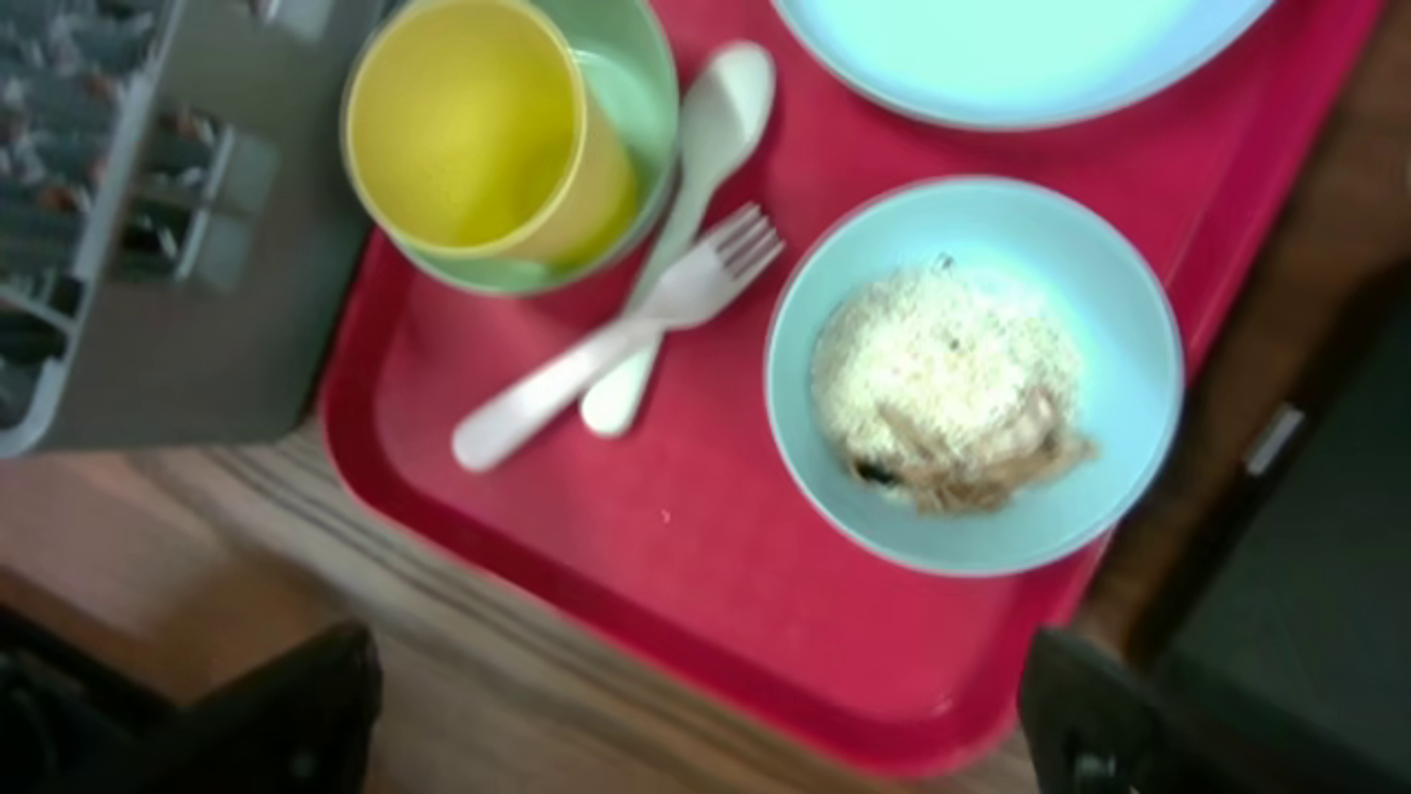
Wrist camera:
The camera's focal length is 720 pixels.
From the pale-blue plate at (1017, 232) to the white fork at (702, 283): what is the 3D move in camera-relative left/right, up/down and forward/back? 100 millimetres left, 10 millimetres down and 41 millimetres forward
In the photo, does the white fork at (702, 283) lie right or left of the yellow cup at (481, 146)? Right
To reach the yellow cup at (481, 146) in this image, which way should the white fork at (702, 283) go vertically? Up
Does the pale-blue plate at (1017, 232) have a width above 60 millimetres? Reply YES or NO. YES
